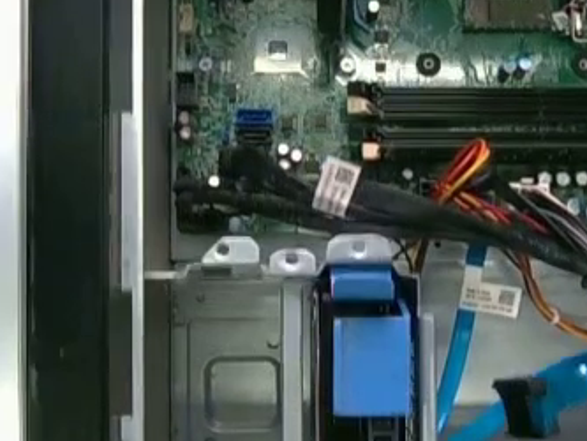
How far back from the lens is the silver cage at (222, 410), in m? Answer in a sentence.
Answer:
Along the camera's viewing axis, the silver cage at (222, 410) is 0.337 meters out.
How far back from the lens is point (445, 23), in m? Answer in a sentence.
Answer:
Along the camera's viewing axis, point (445, 23) is 0.337 meters out.
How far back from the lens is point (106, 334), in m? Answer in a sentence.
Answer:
Along the camera's viewing axis, point (106, 334) is 0.174 meters out.
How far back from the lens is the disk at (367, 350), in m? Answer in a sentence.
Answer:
Along the camera's viewing axis, the disk at (367, 350) is 0.186 meters out.
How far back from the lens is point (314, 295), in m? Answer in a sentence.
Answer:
Along the camera's viewing axis, point (314, 295) is 0.194 meters out.
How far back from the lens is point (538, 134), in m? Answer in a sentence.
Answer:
Along the camera's viewing axis, point (538, 134) is 0.320 meters out.
